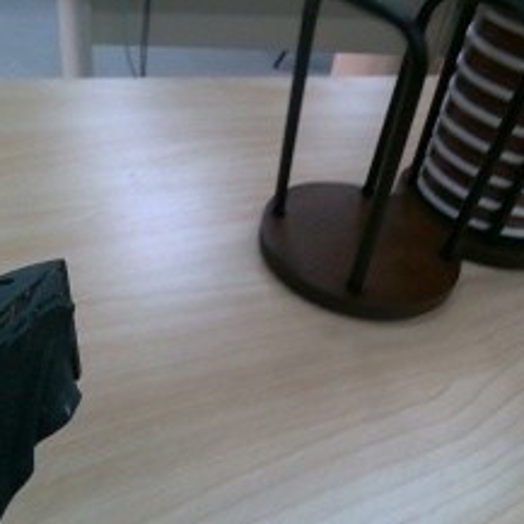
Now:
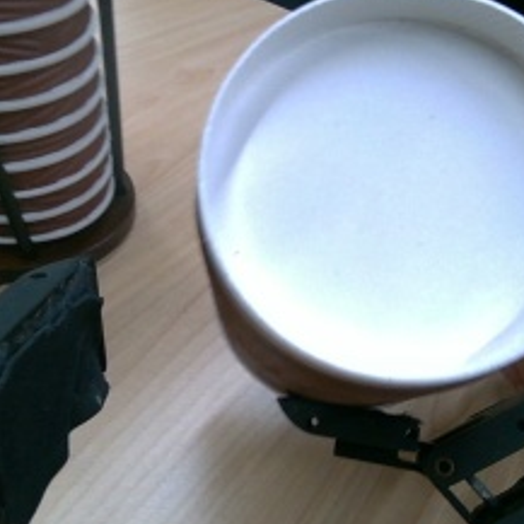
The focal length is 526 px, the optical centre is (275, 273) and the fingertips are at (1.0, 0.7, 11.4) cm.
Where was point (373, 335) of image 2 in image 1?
out of view
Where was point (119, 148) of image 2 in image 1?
out of view
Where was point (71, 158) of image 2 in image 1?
out of view
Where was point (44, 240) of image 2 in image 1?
[480, 228]
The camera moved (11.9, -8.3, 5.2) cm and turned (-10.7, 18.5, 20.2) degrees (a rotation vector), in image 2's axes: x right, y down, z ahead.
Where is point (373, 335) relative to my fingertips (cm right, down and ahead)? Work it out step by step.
Same point in image 1: out of view, so can't triangulate
Depth ≈ 10.2 cm
Right of the camera = (x − centre x) × depth ÷ focal length = (373 − 275) × 10.2 ÷ 526 = 1.9 cm
Down from the camera = (y − centre y) × depth ÷ focal length = (335 − 273) × 10.2 ÷ 526 = 1.2 cm
From the fingertips = (right, down, depth) − fingertips = (1.9, 1.2, 10.2) − (1.0, 0.7, 11.4) = (0.9, 0.5, -1.2) cm
Between the fingers? yes
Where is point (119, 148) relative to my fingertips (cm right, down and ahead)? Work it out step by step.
Same point in image 1: out of view, so can't triangulate
Depth ≈ 27.5 cm
Right of the camera = (x − centre x) × depth ÷ focal length = (119 − 275) × 27.5 ÷ 526 = -8.2 cm
Down from the camera = (y − centre y) × depth ÷ focal length = (148 − 273) × 27.5 ÷ 526 = -6.5 cm
From the fingertips = (right, down, depth) − fingertips = (-8.2, -6.5, 27.5) − (1.0, 0.7, 11.4) = (-9.2, -7.2, 16.1) cm
Between the fingers? no
